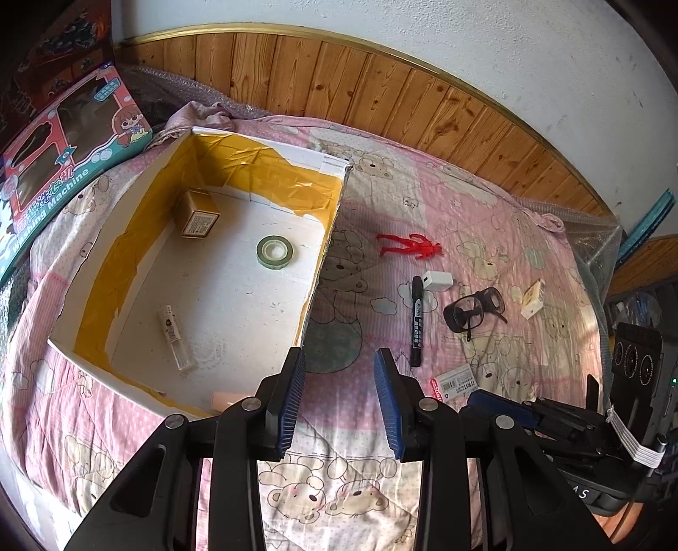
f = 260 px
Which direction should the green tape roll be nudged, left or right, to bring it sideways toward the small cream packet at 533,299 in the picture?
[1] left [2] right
2

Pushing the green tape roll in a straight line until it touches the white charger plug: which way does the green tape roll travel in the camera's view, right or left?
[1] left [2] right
2

